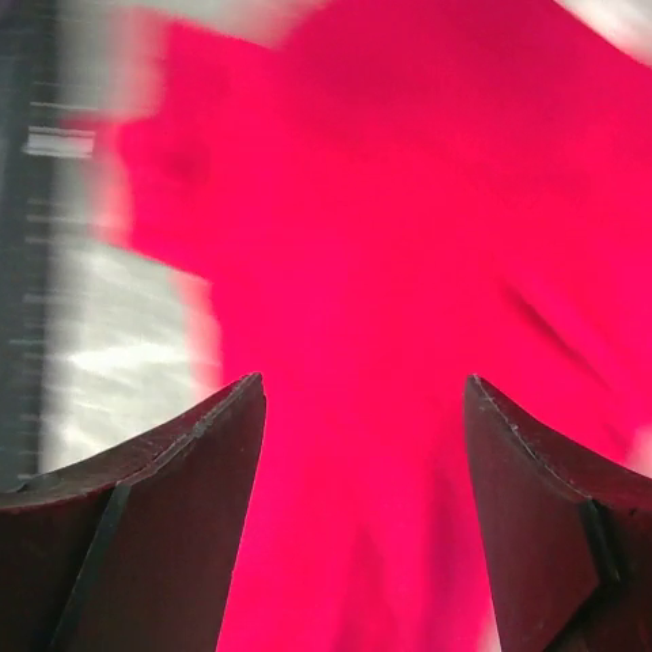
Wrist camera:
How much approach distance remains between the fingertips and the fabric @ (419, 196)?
15.8 cm
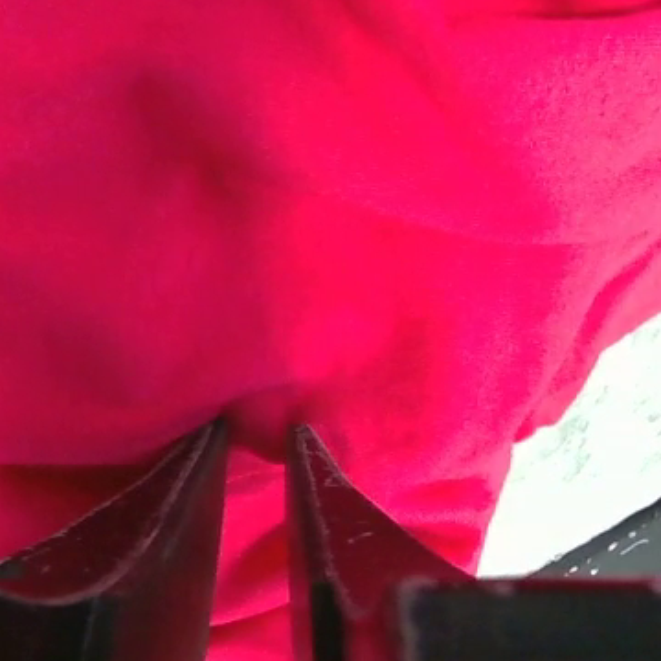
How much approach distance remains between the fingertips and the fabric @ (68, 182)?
0.5 cm
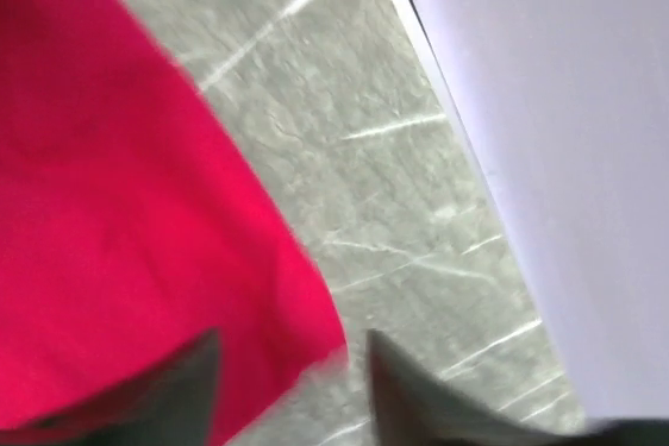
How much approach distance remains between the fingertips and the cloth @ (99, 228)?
5.7 cm
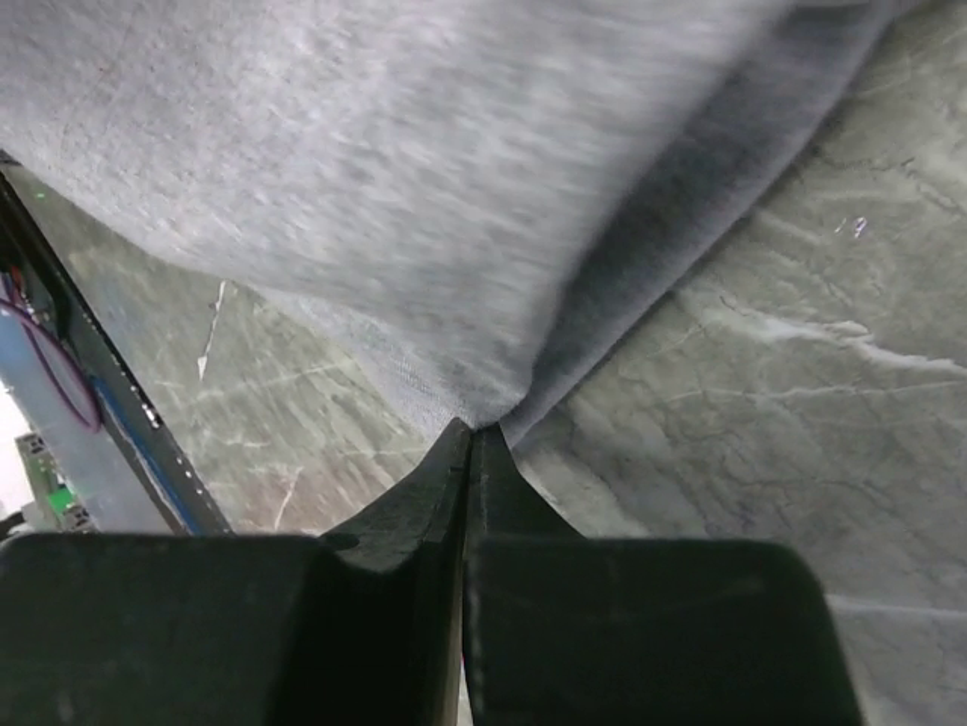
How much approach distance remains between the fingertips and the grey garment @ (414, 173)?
2.9 cm
